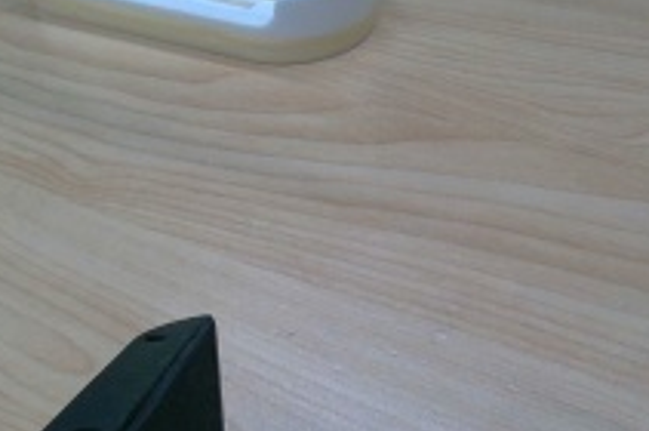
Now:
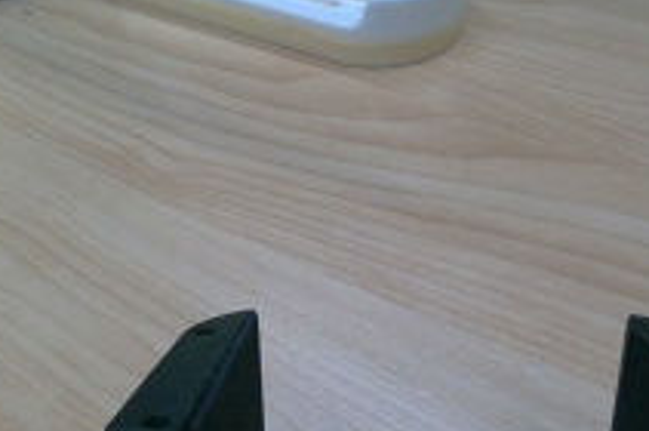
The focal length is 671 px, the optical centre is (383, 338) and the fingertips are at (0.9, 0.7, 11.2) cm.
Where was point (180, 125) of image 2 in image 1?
[99, 131]
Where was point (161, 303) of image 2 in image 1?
[84, 301]
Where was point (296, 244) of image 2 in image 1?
[215, 236]
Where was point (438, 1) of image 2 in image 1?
out of view
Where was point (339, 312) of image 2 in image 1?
[258, 297]
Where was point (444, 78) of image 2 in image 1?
[358, 69]
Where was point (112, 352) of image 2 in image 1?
[37, 352]
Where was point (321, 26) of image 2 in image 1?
[234, 26]
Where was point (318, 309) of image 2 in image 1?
[236, 295]
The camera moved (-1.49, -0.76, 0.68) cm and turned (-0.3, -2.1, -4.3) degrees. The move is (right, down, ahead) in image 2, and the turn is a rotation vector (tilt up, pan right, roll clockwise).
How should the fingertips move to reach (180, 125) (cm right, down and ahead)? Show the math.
Match in image 1: (99, 131)
Lens distortion: small
With the camera's turn undone = (99, 131) rotated by (0.3, 2.1, 4.3) degrees = (143, 111)
Parallax in x = 143 − 180 = -37 px
Pixels from centre = 143 − 383 = -240 px
Depth = (focal length × move right − pixels from centre × move ahead) ÷ parallax = (671 × (-1.49) − (-240) × 0.68) ÷ (-37) = (-999.79 − (-163.2)) ÷ (-37) = -836.59 ÷ (-37) = 22.6 cm
Right of the camera = (x − centre x) × depth ÷ focal length = (180 − 383) × 22.6 ÷ 671 = -6.8 cm
Down from the camera = (y − centre y) × depth ÷ focal length = (125 − 338) × 22.6 ÷ 671 = -7.2 cm
Offset = (right, down, depth) − fingertips = (-6.8, -7.2, 22.6) − (0.9, 0.7, 11.2) = (-7.7, -7.9, 11.4) cm
Between the fingers? no
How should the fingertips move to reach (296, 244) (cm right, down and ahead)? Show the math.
Match in image 1: (215, 236)
Lens distortion: small
With the camera's turn undone = (215, 236) rotated by (0.3, 2.1, 4.3) degrees = (249, 222)
Parallax in x = 249 − 296 = -47 px
Pixels from centre = 249 − 383 = -134 px
Depth = (focal length × move right − pixels from centre × move ahead) ÷ parallax = (671 × (-1.49) − (-134) × 0.68) ÷ (-47) = (-999.79 − (-91.12)) ÷ (-47) = -908.67 ÷ (-47) = 19.3 cm
Right of the camera = (x − centre x) × depth ÷ focal length = (296 − 383) × 19.3 ÷ 671 = -2.5 cm
Down from the camera = (y − centre y) × depth ÷ focal length = (244 − 338) × 19.3 ÷ 671 = -2.7 cm
Offset = (right, down, depth) − fingertips = (-2.5, -2.7, 19.3) − (0.9, 0.7, 11.2) = (-3.4, -3.4, 8.1) cm
Between the fingers? no
